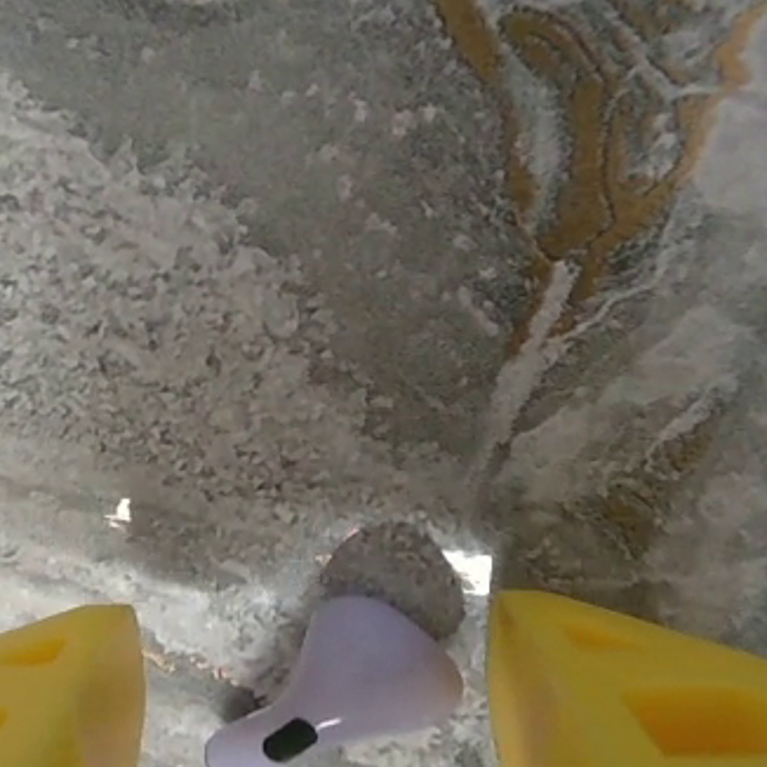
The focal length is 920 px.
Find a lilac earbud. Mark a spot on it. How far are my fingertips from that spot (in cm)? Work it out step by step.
Where the fingertips would meet: pixel (314, 640), depth ≈ 9.3 cm
Lilac earbud: pixel (372, 678), depth ≈ 9.3 cm
Forward = object depth - fingertip depth = 9.3 - 9.3 = 0.0 cm
Right of the fingertips ≈ 0.6 cm
Down from the fingertips ≈ 0.4 cm
Total distance = sqrt(forward^2 + right^2 + down^2) = sqrt(0.0^2 + 0.6^2 + 0.4^2) = 0.7 cm
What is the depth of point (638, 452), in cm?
8.7
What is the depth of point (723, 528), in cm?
8.8
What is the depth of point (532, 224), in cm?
8.3
